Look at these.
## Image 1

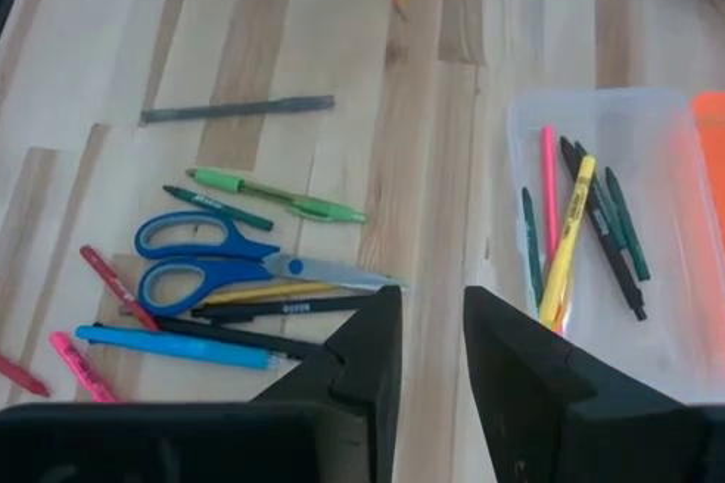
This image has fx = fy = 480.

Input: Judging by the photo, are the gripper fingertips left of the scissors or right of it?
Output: Right
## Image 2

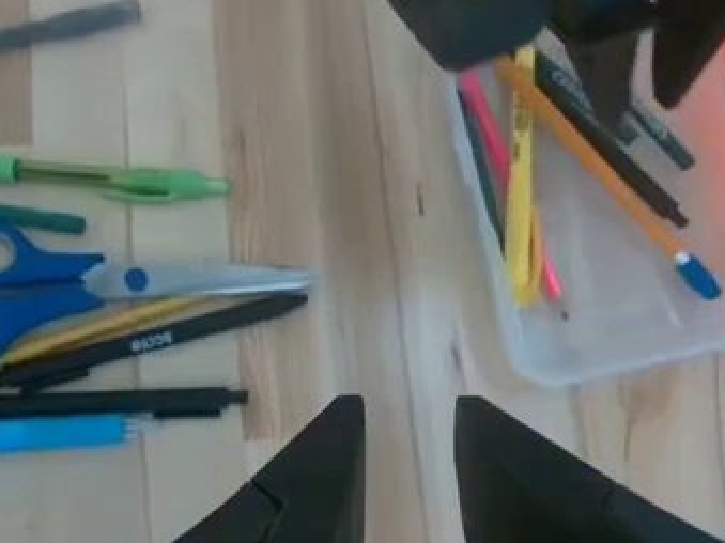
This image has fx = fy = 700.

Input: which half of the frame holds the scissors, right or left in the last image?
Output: Left
